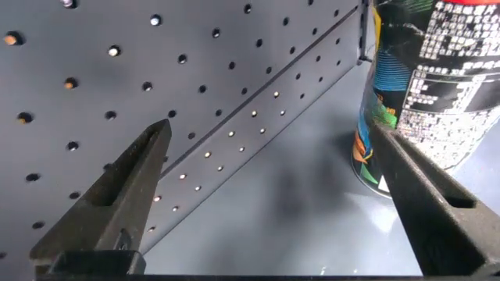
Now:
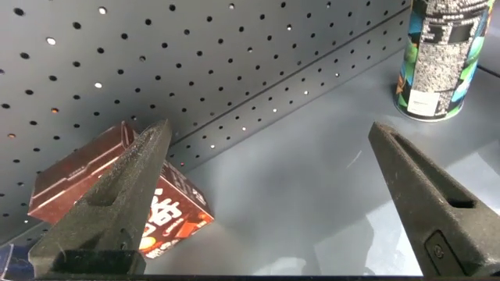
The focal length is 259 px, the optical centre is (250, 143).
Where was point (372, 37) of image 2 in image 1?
[302, 70]
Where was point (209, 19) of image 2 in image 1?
out of view
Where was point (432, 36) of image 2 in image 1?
[432, 100]
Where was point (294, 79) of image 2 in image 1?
[193, 157]
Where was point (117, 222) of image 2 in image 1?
on the gripper
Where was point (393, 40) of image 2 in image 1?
[331, 65]
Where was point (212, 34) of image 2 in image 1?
out of view
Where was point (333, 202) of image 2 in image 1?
out of view
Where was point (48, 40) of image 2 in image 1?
out of view
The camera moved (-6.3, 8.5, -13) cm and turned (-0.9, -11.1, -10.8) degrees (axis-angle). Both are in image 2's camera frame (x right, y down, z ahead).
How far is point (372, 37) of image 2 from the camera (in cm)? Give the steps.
Match in image 1: (302, 70)
Lens distortion: small
Corrected for the turn = (302, 70) rotated by (0.9, 11.1, 10.8) degrees = (372, 77)
Disparity in y = 77 - 37 = 40 px
Pixels from centre = 77 - 143 = -66 px
Depth = (focal length × move down - pixels from centre × move ahead) / disparity = (259 × 8.5 - (-66) × (-13)) / 40 = (2201.5 - 858) / 40 = 1343.5 / 40 = 33.6 cm
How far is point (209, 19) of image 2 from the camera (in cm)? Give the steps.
Match in image 1: out of view, so can't triangulate
Depth ≈ 25.1 cm
